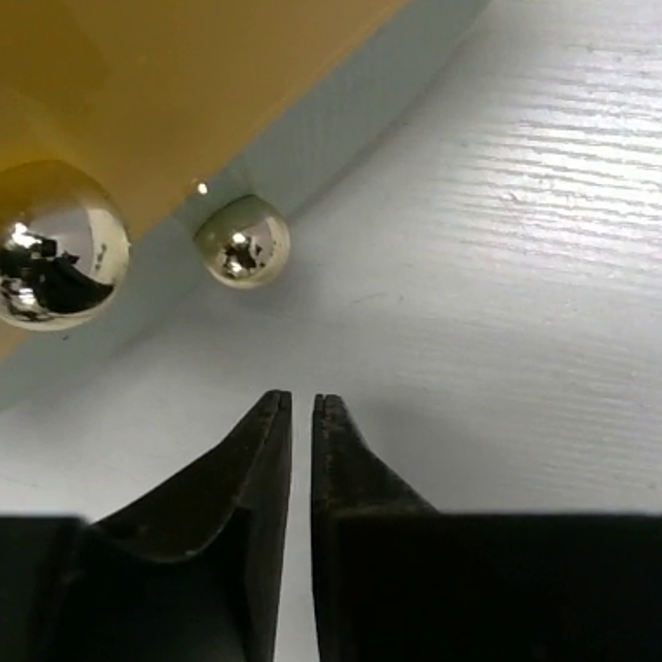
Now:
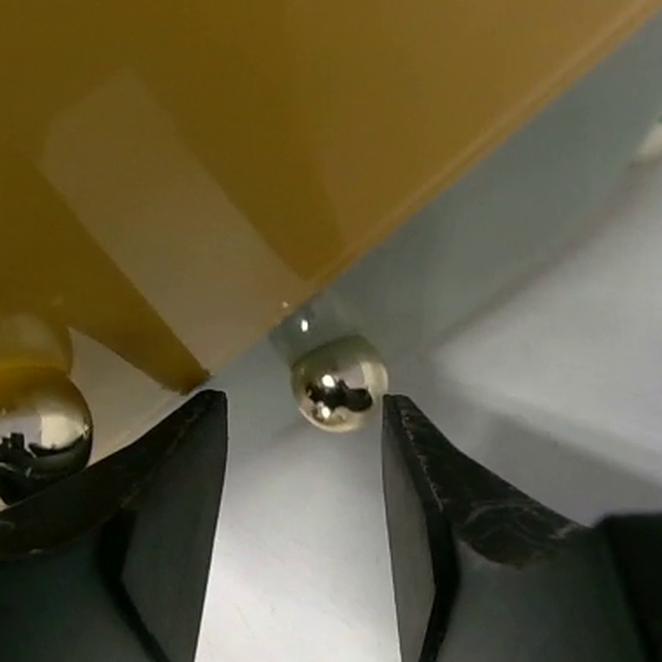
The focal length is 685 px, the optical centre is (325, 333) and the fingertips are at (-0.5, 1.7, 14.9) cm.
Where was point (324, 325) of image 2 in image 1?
[222, 186]
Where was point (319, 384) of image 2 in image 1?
[231, 242]
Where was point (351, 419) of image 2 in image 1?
[255, 275]
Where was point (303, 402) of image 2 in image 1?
[215, 258]
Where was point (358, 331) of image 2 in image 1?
[253, 189]
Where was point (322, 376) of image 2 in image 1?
[233, 233]
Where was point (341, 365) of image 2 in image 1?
[250, 222]
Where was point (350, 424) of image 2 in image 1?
[253, 281]
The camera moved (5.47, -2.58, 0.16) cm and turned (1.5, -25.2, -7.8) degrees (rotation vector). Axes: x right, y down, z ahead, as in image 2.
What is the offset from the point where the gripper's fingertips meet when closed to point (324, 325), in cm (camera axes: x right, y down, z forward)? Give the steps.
In image 1: (222, 186)
Lens distortion: small
Corrected for the turn = (222, 186) rotated by (-1.5, 25.2, 7.8) degrees = (550, 208)
Disparity in x = 550 - 324 = 226 px
Pixels from centre = 550 - 325 = 225 px
Depth = (focal length · move right - pixels from centre · move ahead) / disparity = (685 · 5.47 - 225 · 0.16) / 226 = (3746.95 - 36) / 226 = 3710.95 / 226 = 16.4 cm
Right of the camera = (x - centre x) · depth / focal length = (324 - 325) · 16.4 / 685 = 0.0 cm
Down from the camera = (y - centre y) · depth / focal length = (325 - 333) · 16.4 / 685 = -0.2 cm
Offset = (right, down, depth) - fingertips = (0.0, -0.2, 16.4) - (-0.5, 1.7, 14.9) = (0.5, -1.9, 1.5) cm
Would closing now pinch that exact spot? no
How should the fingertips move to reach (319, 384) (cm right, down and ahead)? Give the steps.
In image 1: (231, 242)
Lens distortion: small
Corrected for the turn = (231, 242) rotated by (-1.5, 25.2, 7.8) degrees = (551, 266)
Disparity in x = 551 - 319 = 232 px
Pixels from centre = 551 - 325 = 226 px
Depth = (focal length · move right - pixels from centre · move ahead) / disparity = (685 · 5.47 - 226 · 0.16) / 232 = (3746.95 - 36.16) / 232 = 3710.79 / 232 = 16.0 cm
Right of the camera = (x - centre x) · depth / focal length = (319 - 325) · 16.0 / 685 = -0.1 cm
Down from the camera = (y - centre y) · depth / focal length = (384 - 333) · 16.0 / 685 = 1.2 cm
Offset = (right, down, depth) - fingertips = (-0.1, 1.2, 16.0) - (-0.5, 1.7, 14.9) = (0.4, -0.5, 1.1) cm
Would closing now pinch that exact spot? maybe
